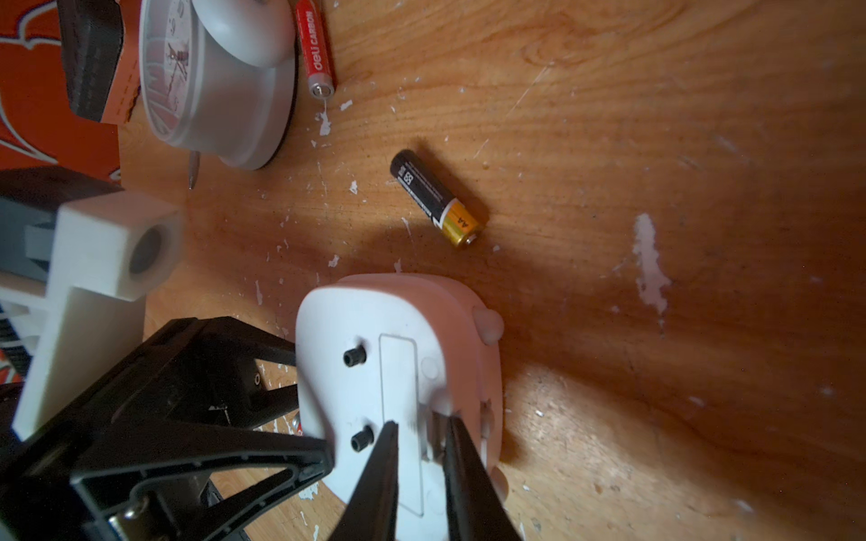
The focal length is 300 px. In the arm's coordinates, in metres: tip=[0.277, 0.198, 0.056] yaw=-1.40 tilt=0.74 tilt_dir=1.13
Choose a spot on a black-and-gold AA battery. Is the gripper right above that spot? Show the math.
Black-and-gold AA battery: at (435, 198)
Going straight down, the gripper lands at: (431, 432)
Offset right in the picture ~ -0.017 m
Offset up in the picture ~ 0.074 m
Picture right, in the arm's axes = (cos(yaw), sin(yaw)) = (cos(-1.40), sin(-1.40)) = (0.170, -0.985)
Picture up, in the arm's axes = (-sin(yaw), cos(yaw)) = (0.985, 0.170)
Move = offset right * picture right + offset up * picture up = -0.017 * (0.170, -0.985) + 0.074 * (0.985, 0.170) = (0.070, 0.029) m
Goal = tip + move = (0.277, 0.198) + (0.070, 0.029) = (0.347, 0.227) m
Distance to move = sqrt(0.070**2 + 0.029**2) = 0.076 m
Lined up (within 0.02 m)? 0.076 >= 0.02, so no
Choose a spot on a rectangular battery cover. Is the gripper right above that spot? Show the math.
Rectangular battery cover: at (398, 374)
Going straight down, the gripper lands at: (431, 432)
Offset right in the picture ~ -0.013 m
Offset up in the picture ~ 0.015 m
Picture right, in the arm's axes = (cos(yaw), sin(yaw)) = (cos(-1.40), sin(-1.40)) = (0.170, -0.985)
Picture up, in the arm's axes = (-sin(yaw), cos(yaw)) = (0.985, 0.170)
Move = offset right * picture right + offset up * picture up = -0.013 * (0.170, -0.985) + 0.015 * (0.985, 0.170) = (0.013, 0.015) m
Goal = tip + move = (0.277, 0.198) + (0.013, 0.015) = (0.290, 0.213) m
Distance to move = sqrt(0.013**2 + 0.015**2) = 0.01985 m
Lined up (within 0.02 m)? 0.01985 < 0.02, so yes
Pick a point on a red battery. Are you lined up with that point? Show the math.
Red battery: at (316, 46)
Going straight down, the gripper lands at: (431, 432)
Offset right in the picture ~ -0.097 m
Offset up in the picture ~ 0.157 m
Picture right, in the arm's axes = (cos(yaw), sin(yaw)) = (cos(-1.40), sin(-1.40)) = (0.170, -0.985)
Picture up, in the arm's axes = (-sin(yaw), cos(yaw)) = (0.985, 0.170)
Move = offset right * picture right + offset up * picture up = -0.097 * (0.170, -0.985) + 0.157 * (0.985, 0.170) = (0.138, 0.122) m
Goal = tip + move = (0.277, 0.198) + (0.138, 0.122) = (0.415, 0.320) m
Distance to move = sqrt(0.138**2 + 0.122**2) = 0.184 m
Lined up (within 0.02 m)? 0.184 >= 0.02, so no
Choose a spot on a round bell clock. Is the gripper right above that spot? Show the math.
Round bell clock: at (211, 80)
Going straight down, the gripper lands at: (431, 432)
Offset right in the picture ~ -0.141 m
Offset up in the picture ~ 0.139 m
Picture right, in the arm's axes = (cos(yaw), sin(yaw)) = (cos(-1.40), sin(-1.40)) = (0.170, -0.985)
Picture up, in the arm's axes = (-sin(yaw), cos(yaw)) = (0.985, 0.170)
Move = offset right * picture right + offset up * picture up = -0.141 * (0.170, -0.985) + 0.139 * (0.985, 0.170) = (0.113, 0.163) m
Goal = tip + move = (0.277, 0.198) + (0.113, 0.163) = (0.390, 0.361) m
Distance to move = sqrt(0.113**2 + 0.163**2) = 0.198 m
Lined up (within 0.02 m)? 0.198 >= 0.02, so no
